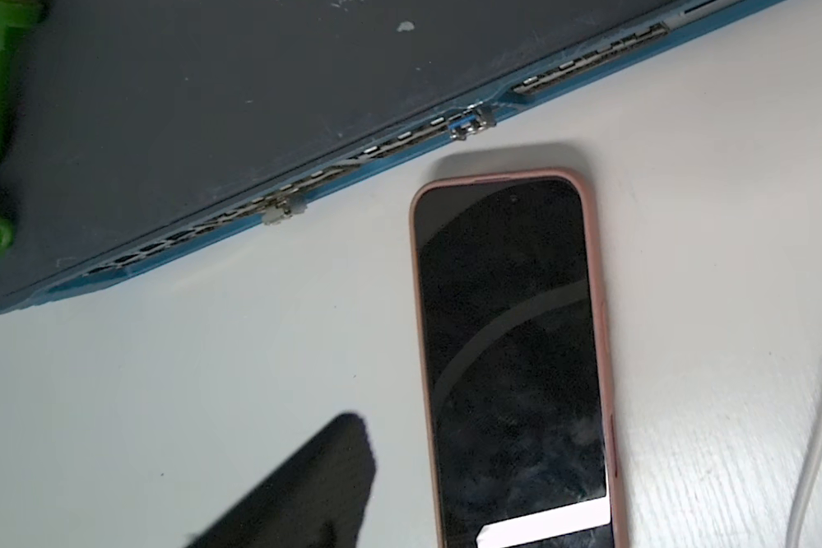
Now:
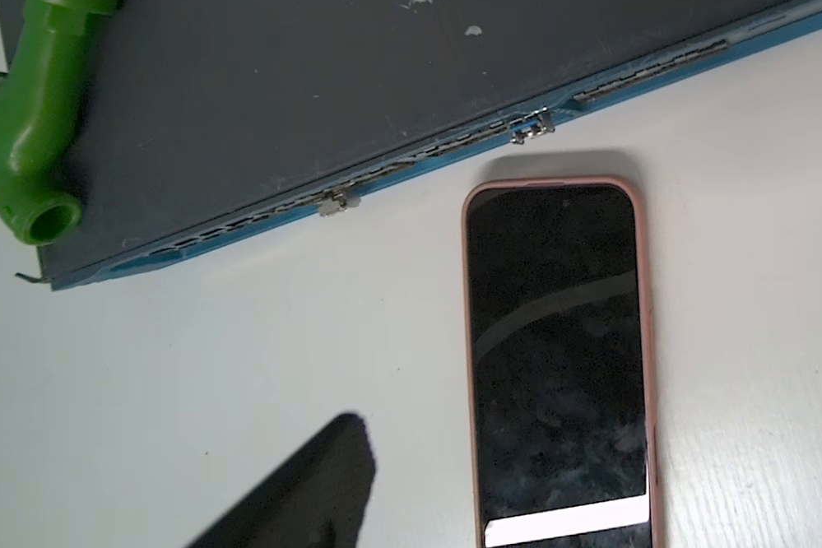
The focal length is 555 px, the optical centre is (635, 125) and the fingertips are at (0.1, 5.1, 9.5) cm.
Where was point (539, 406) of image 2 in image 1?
[495, 405]
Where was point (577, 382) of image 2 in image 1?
[532, 378]
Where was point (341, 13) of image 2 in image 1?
[271, 16]
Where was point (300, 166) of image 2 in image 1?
[237, 174]
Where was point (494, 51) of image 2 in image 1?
[428, 46]
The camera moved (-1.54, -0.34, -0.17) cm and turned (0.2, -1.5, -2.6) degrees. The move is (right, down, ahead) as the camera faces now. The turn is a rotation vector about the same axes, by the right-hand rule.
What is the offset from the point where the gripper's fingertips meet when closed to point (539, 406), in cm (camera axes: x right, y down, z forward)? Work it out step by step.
In image 1: (495, 405)
Lens distortion: small
Corrected for the turn = (495, 405) rotated by (-0.2, 1.5, 2.6) degrees = (498, 399)
Parallax in x = 498 - 539 = -41 px
Pixels from centre = 498 - 635 = -137 px
Depth = (focal length × move right - pixels from centre × move ahead) / parallax = (555 × (-1.54) - (-137) × (-0.17)) / (-41) = (-854.7 - 23.29) / (-41) = -877.99 / (-41) = 21.4 cm
Right of the camera ≈ -3.7 cm
Down from the camera ≈ 10.1 cm
From the fingertips = (right, down, depth) - fingertips = (-3.7, 10.1, 21.4) - (0.1, 5.1, 9.5) = (-3.8, 5.0, 11.9) cm
Is that point where the fingertips would close? no
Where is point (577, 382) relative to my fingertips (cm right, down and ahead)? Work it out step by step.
In image 1: (532, 378)
Lens distortion: small
Corrected for the turn = (532, 378) rotated by (-0.2, 1.5, 2.6) degrees = (535, 375)
Parallax in x = 535 - 577 = -42 px
Pixels from centre = 535 - 635 = -100 px
Depth = (focal length × move right - pixels from centre × move ahead) / parallax = (555 × (-1.54) - (-100) × (-0.17)) / (-42) = (-854.7 - 17) / (-42) = -871.7 / (-42) = 20.8 cm
Right of the camera ≈ -2.2 cm
Down from the camera ≈ 9.0 cm
From the fingertips = (right, down, depth) - fingertips = (-2.2, 9.0, 20.8) - (0.1, 5.1, 9.5) = (-2.3, 3.9, 11.3) cm
Is that point where the fingertips would close? no
